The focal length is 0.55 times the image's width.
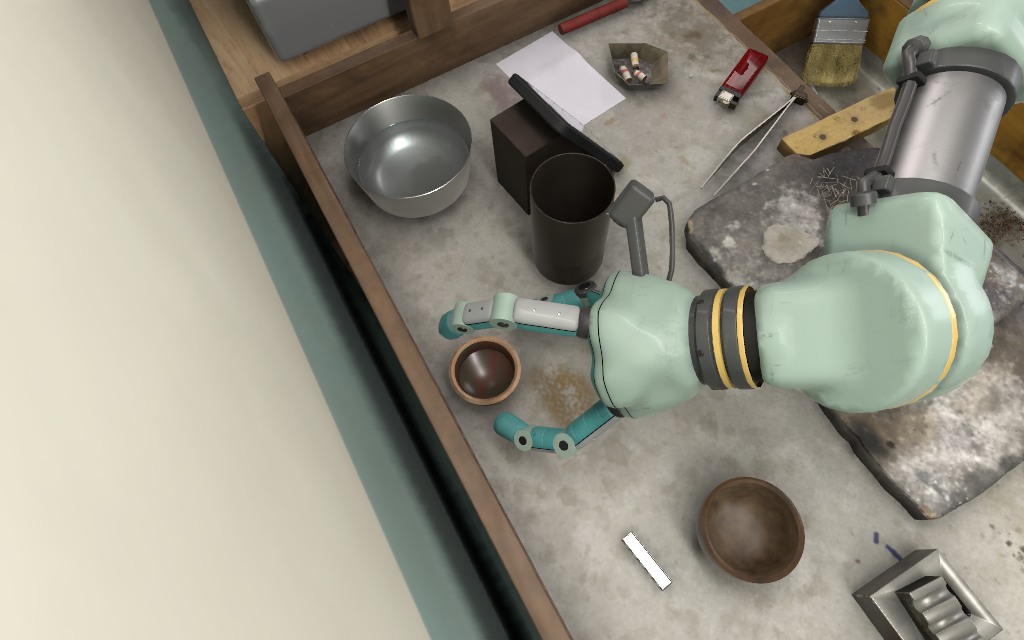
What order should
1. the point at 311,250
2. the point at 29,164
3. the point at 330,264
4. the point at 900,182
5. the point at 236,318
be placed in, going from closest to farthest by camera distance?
the point at 29,164, the point at 236,318, the point at 900,182, the point at 311,250, the point at 330,264

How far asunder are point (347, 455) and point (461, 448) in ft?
0.467

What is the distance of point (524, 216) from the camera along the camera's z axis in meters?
0.561

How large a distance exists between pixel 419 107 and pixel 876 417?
1.589 ft

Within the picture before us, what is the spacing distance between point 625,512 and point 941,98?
0.333 metres

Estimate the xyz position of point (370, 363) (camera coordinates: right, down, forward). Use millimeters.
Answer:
(-130, 40, 529)

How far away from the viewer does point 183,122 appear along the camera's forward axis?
0.284m

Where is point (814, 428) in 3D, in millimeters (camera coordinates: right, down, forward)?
(245, 88, 467)

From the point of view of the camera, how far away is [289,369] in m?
0.232

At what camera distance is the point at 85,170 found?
141mm

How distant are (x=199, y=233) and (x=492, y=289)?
1.103 feet

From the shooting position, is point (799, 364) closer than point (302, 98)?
Yes

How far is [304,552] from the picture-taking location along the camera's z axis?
5.86 inches

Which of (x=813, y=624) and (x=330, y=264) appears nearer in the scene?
(x=813, y=624)

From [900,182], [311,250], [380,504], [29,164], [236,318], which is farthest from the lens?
[311,250]

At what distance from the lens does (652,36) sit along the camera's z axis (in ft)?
2.114

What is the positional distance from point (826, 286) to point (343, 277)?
0.600 metres

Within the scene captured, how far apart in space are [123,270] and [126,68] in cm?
14.9

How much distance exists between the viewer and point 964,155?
0.947 ft

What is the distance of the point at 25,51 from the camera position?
0.144m

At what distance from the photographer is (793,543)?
15.86 inches

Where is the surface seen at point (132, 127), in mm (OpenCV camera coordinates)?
(-130, -66, 197)

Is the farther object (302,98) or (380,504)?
(302,98)
